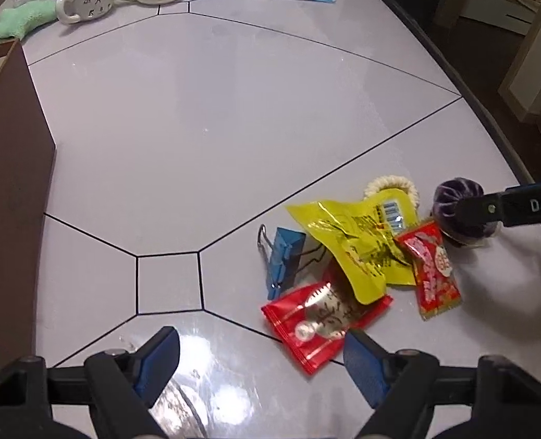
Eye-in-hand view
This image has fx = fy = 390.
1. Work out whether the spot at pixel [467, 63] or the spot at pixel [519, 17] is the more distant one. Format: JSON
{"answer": "spot at pixel [519, 17]"}
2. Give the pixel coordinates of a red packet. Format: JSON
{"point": [319, 318]}
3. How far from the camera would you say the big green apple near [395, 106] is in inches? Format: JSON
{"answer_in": null}
